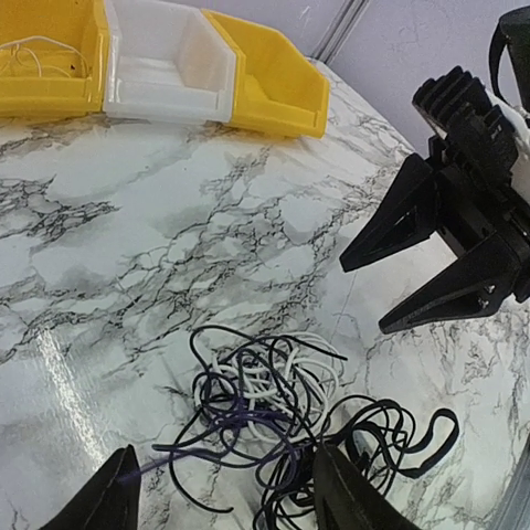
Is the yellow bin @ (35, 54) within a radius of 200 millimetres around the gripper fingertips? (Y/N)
N.
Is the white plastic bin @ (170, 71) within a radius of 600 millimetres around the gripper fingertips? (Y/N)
Y.
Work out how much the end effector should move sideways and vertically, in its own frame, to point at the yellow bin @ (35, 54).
215 millimetres to the left, then 171 millimetres up.
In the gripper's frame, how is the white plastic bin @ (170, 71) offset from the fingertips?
66 millimetres to the left, then 140 millimetres up, then 404 millimetres forward.
